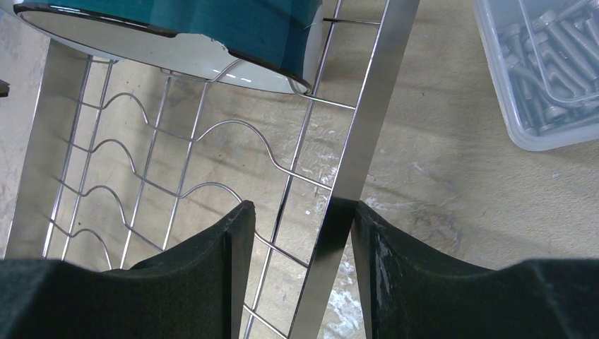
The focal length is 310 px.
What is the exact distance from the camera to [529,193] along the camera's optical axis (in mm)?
144

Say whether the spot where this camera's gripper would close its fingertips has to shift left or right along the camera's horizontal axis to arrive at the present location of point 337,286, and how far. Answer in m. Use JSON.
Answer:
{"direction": "right", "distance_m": 0.022}

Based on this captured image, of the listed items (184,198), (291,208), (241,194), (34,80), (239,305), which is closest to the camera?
(239,305)

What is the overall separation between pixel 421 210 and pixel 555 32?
0.097 m

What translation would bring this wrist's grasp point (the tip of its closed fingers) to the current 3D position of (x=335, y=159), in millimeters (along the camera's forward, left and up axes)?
(48, -21, 25)

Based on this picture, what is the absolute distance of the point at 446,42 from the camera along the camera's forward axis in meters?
0.168

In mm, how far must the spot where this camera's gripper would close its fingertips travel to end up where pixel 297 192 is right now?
60

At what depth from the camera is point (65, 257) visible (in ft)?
1.209

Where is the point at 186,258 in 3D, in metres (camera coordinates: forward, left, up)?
(0.079, 0.031, -0.022)

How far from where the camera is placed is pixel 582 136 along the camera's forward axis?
0.107 metres

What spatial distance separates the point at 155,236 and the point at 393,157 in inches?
8.93

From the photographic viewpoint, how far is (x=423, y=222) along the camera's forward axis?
168 millimetres

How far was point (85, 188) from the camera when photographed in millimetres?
355

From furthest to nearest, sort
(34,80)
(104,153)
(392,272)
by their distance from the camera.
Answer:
1. (34,80)
2. (104,153)
3. (392,272)

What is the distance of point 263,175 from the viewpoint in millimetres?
226

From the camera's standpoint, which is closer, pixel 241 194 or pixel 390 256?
pixel 390 256

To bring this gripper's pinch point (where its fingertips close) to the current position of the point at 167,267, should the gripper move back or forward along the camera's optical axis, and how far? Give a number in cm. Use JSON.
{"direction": "back", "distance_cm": 7.9}

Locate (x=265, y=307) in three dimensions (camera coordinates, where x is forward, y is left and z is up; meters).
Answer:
(0.216, 0.028, -0.094)

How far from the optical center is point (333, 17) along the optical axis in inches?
8.09

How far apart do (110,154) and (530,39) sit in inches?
14.59

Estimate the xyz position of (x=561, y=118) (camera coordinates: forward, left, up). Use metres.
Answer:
(0.110, -0.092, 0.020)

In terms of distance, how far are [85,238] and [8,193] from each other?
24.5 cm

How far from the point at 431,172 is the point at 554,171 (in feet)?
0.175

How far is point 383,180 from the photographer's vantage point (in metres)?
0.181

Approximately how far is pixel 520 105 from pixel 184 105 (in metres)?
0.251

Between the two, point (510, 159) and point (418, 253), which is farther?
point (510, 159)

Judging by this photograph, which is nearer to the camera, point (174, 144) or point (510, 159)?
point (510, 159)
